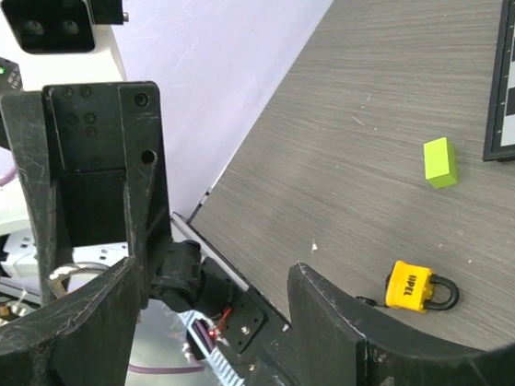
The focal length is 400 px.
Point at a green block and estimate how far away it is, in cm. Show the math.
Position in the image: (438, 149)
Endpoints: (439, 139), (442, 187)
Span in the image = sqrt((442 - 439)**2 + (187 - 139)**2) = 48 px
Physical span ~ 5.4 cm
Depth = focal length * physical span / span in the image = 400 * 5.4 / 48 = 45.0 cm
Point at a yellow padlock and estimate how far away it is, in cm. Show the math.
Position in the image: (413, 280)
Endpoints: (419, 311), (426, 267)
Span in the image = sqrt((426 - 419)**2 + (311 - 267)**2) = 45 px
Physical span ~ 4.5 cm
Depth = focal length * physical span / span in the image = 400 * 4.5 / 45 = 40.0 cm
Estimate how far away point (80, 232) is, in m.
0.249
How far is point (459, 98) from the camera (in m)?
0.479
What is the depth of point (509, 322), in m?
0.347
